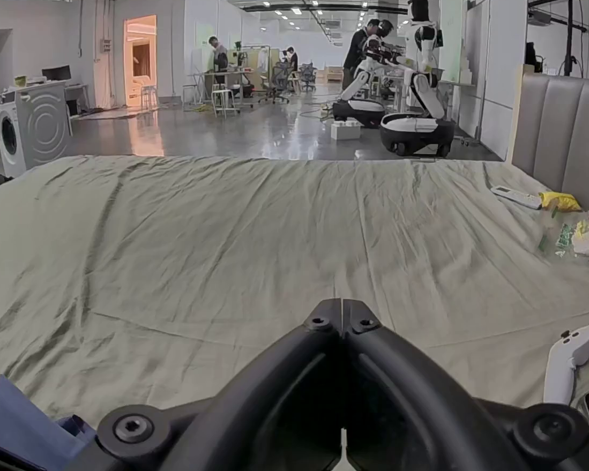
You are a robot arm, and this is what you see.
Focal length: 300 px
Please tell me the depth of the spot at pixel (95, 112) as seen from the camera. 6025 mm
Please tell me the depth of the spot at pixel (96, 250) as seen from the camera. 537 mm
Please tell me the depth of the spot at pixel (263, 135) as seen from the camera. 3800 mm
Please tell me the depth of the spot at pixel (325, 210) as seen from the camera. 681 mm
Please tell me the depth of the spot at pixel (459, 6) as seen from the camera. 2624 mm
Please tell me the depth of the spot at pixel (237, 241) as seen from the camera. 581 mm
